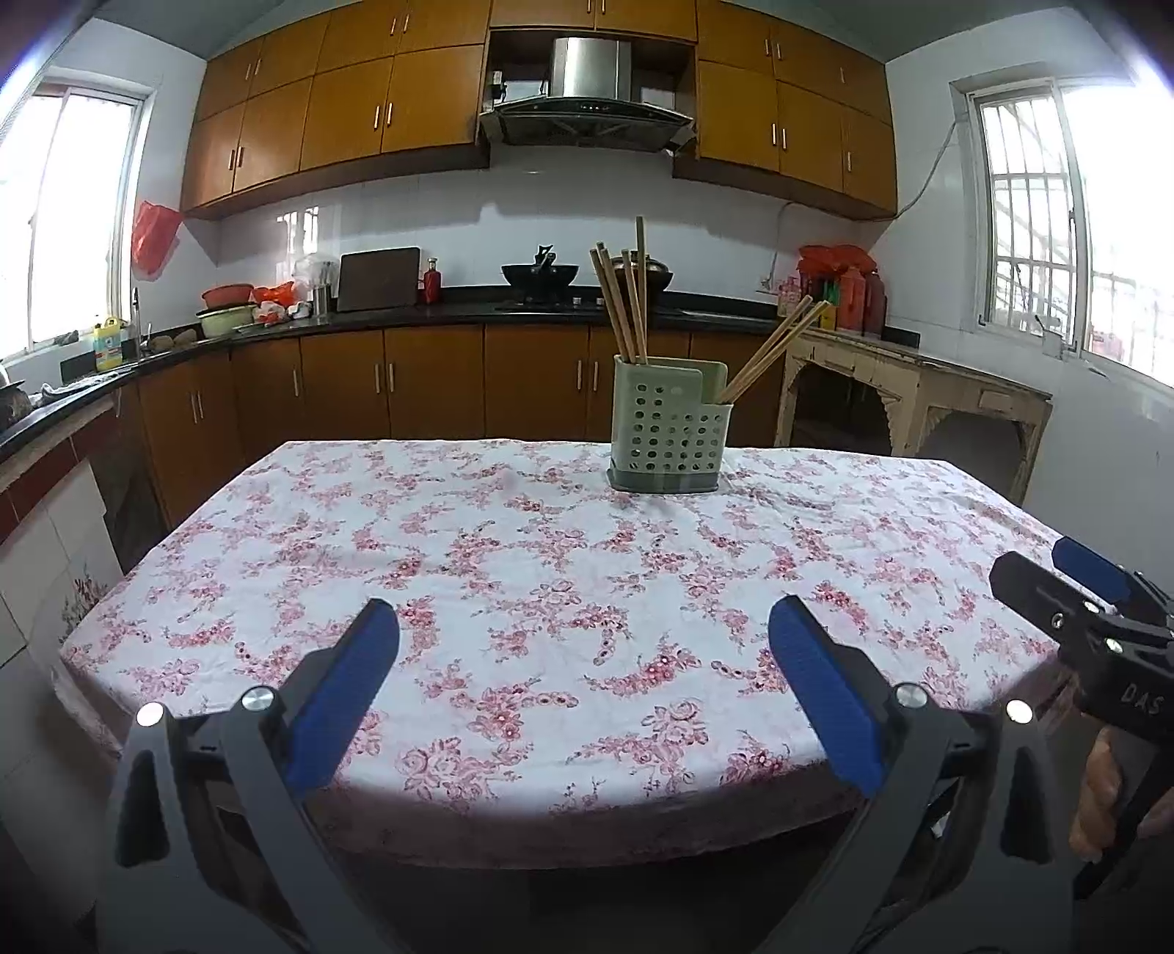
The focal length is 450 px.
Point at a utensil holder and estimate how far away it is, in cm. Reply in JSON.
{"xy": [670, 425], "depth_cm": 48.2}
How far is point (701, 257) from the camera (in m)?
2.008
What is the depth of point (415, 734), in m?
0.206
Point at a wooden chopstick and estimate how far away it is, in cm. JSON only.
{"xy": [605, 289], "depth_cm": 40.3}
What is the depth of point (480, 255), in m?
1.927
